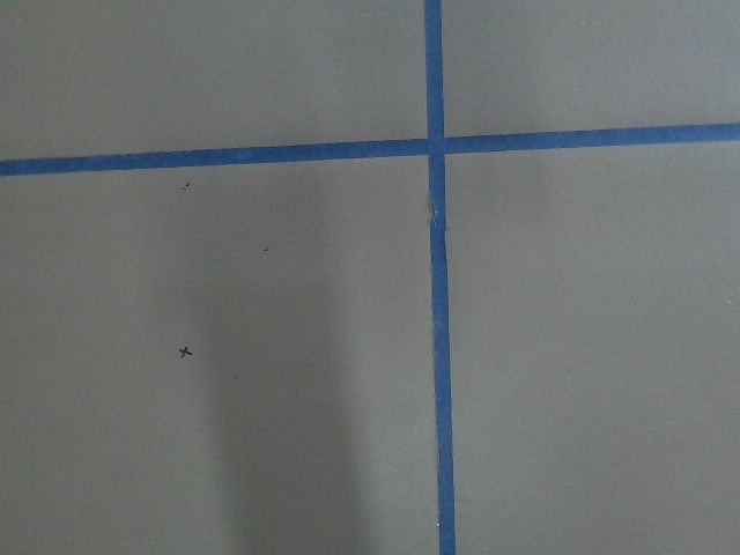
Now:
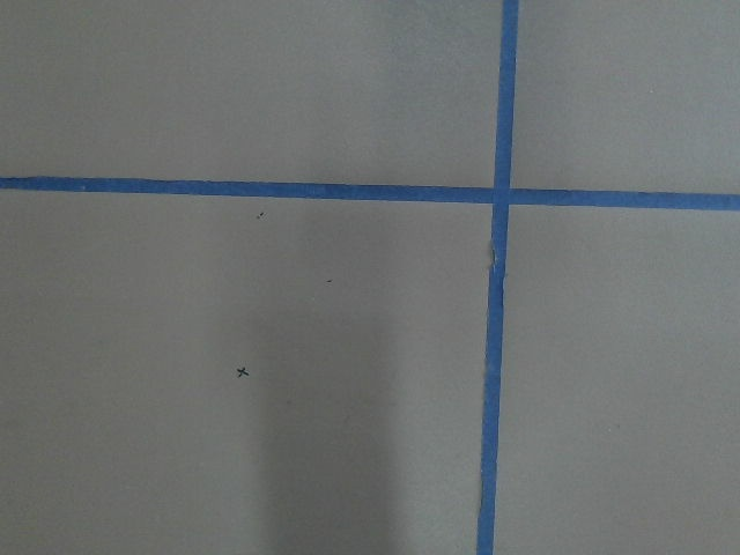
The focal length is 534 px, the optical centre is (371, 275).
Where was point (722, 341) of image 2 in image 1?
[665, 277]
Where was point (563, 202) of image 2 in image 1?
[500, 148]
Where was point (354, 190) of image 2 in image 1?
[282, 151]
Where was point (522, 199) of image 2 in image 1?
[457, 148]
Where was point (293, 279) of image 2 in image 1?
[227, 251]
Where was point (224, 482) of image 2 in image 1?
[179, 465]
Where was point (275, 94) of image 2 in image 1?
[188, 54]
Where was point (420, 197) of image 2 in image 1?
[352, 153]
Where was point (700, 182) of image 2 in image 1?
[636, 116]
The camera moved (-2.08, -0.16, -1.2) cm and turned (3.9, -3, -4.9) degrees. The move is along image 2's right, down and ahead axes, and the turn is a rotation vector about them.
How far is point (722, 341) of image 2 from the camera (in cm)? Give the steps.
In image 1: (665, 277)
Lens distortion: small
With the camera's turn undone = (665, 277) rotated by (-3.9, 3, 4.9) degrees = (701, 341)
Disparity in x = 701 - 722 = -21 px
Pixels from centre = 701 - 371 = 330 px
Depth = (focal length × move right - pixels from centre × move ahead) / disparity = (534 × (-2.08) - 330 × (-1.2)) / (-21) = (-1110.72 - (-396)) / (-21) = -714.72 / (-21) = 34.0 cm
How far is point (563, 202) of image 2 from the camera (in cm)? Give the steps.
In image 1: (500, 148)
Lens distortion: small
With the camera's turn undone = (500, 148) rotated by (-3.9, 3, 4.9) degrees = (537, 197)
Disparity in x = 537 - 563 = -26 px
Pixels from centre = 537 - 371 = 166 px
Depth = (focal length × move right - pixels from centre × move ahead) / disparity = (534 × (-2.08) - 166 × (-1.2)) / (-26) = (-1110.72 - (-199.2)) / (-26) = -911.52 / (-26) = 35.1 cm
